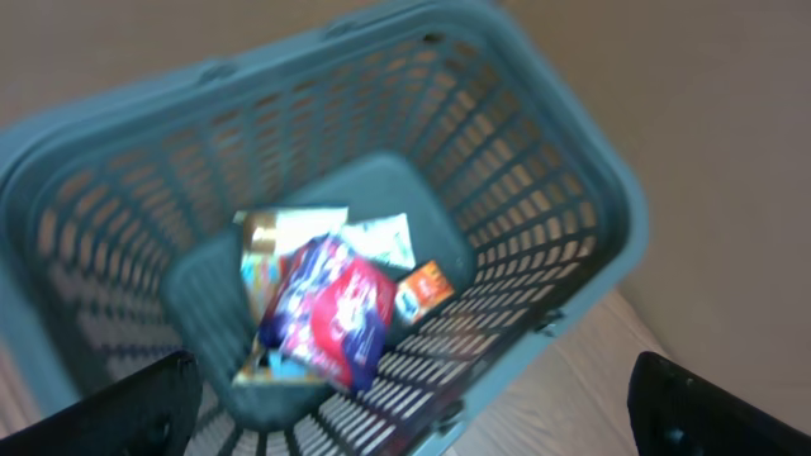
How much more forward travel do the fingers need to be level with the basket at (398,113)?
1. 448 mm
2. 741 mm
1.
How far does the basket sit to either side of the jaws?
Left: 11 mm
